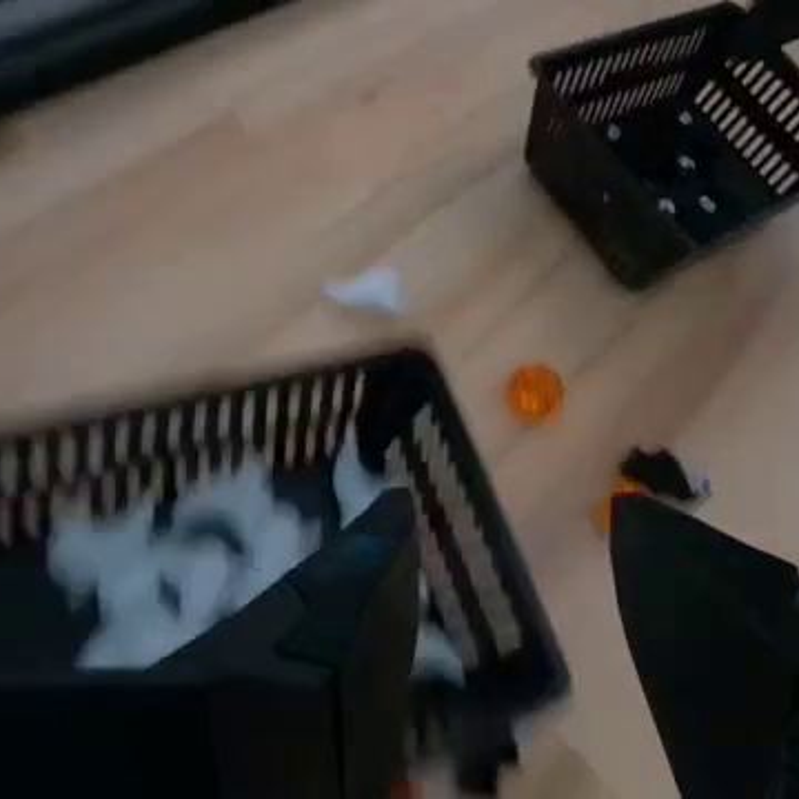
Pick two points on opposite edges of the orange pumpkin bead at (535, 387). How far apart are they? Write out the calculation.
True span ≈ 2.4 cm
Edge pixels: (535, 365), (535, 422)
Apparent span = 422 - 365 = 57 px
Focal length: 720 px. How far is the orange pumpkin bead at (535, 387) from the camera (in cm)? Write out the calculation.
Distance = focal length · true span / apparent span = 720 · 2.4 / 57 = 30.3 cm
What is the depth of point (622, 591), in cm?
10.2
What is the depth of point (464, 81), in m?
0.361
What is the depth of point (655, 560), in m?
0.090
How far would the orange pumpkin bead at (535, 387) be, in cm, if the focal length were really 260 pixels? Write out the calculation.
Distance = focal length · true span / apparent span = 260 · 2.4 / 57 = 10.9 cm
